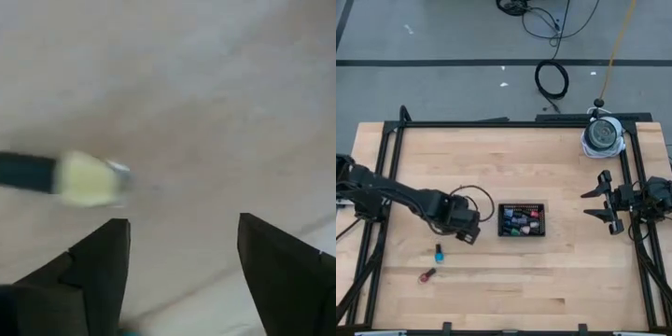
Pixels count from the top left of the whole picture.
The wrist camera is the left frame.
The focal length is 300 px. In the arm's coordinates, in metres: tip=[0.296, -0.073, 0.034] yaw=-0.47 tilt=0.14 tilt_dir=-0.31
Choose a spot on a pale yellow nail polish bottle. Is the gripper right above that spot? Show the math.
Pale yellow nail polish bottle: pixel (82, 179)
Where the gripper would land: (162, 179)
Offset right in the picture ≈ -0.039 m
Offset up in the picture ≈ 0.004 m
Picture right, in the arm's axes = (cos(yaw), sin(yaw)) = (cos(-0.47), sin(-0.47)) = (0.892, -0.453)
Picture up, in the arm's axes = (-sin(yaw), cos(yaw)) = (0.453, 0.892)
Move = offset right × picture right + offset up × picture up = -0.039 × (0.892, -0.453) + 0.004 × (0.453, 0.892) = (-0.033, 0.021) m
New position = tip + move = (0.296, -0.073) + (-0.033, 0.021) = (0.263, -0.052) m
Length of the move = √((-0.033)² + 0.021²) = 0.039 m
Lined up (within 0.02 m)? 0.039 ≥ 0.02, so no
